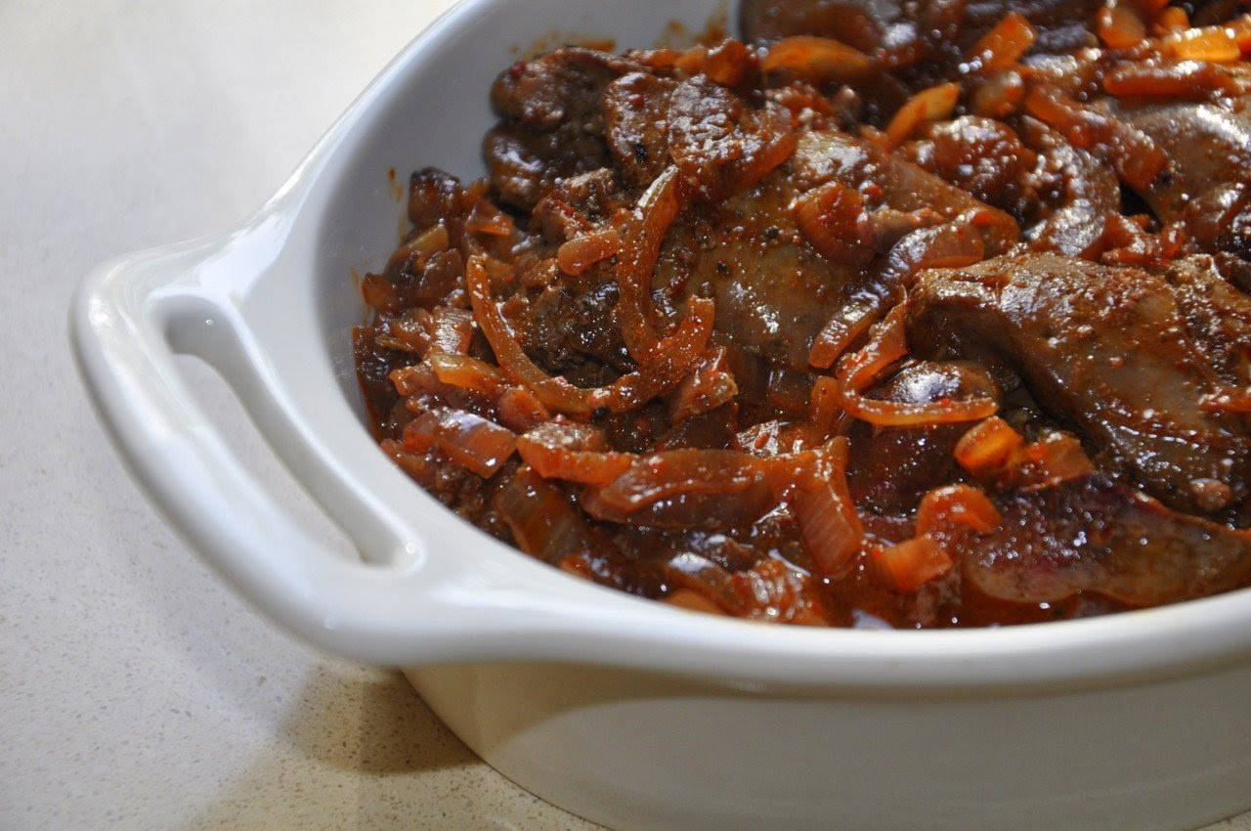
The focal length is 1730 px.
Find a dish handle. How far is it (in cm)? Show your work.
Pixel: (224, 486)
Edge pixels: (89, 276), (397, 662)
Size in pixels = √((397 − 89)² + (662 − 276)²) = 494 px
Actual size ≈ 7.5 cm
Distance = focal length × actual size / size in pixels = 1730 × 7.5 / 494 = 26.3 cm
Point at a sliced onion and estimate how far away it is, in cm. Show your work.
Pixel: (691, 509)
Edge pixels: (583, 509), (773, 507)
Size in pixels = √((773 − 583)² + (509 − 507)²) = 190 px
Actual size ≈ 3.4 cm
Distance = focal length × actual size / size in pixels = 1730 × 3.4 / 190 = 31.0 cm
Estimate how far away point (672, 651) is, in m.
0.256
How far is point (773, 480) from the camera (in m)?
0.312
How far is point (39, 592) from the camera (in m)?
0.366
